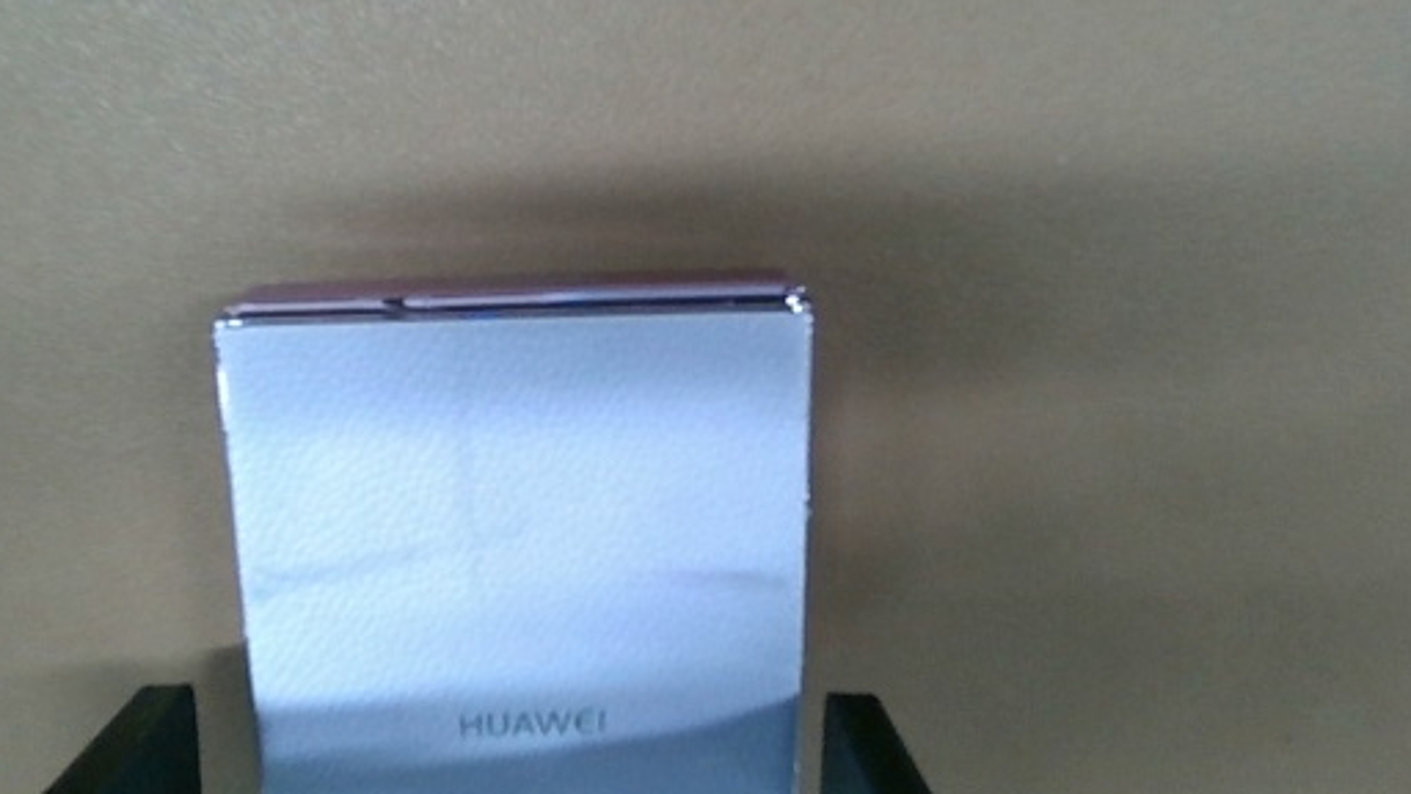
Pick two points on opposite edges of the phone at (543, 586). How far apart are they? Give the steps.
Real size ≈ 7.1 cm
Edge pixels: (244, 595), (803, 580)
Size in pixels = √((803 − 244)² + (595 − 580)²) = 559 px
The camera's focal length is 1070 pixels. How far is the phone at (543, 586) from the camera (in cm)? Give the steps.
Distance = focal length × real size ÷ size in pixels = 1070 × 7.1 ÷ 559 = 13.6 cm
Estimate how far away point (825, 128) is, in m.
0.142
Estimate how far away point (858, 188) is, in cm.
14.3
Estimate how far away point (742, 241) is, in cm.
14.5
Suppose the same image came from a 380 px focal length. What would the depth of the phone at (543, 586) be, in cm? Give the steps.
Distance = focal length × real size ÷ size in pixels = 380 × 7.1 ÷ 559 = 4.8 cm
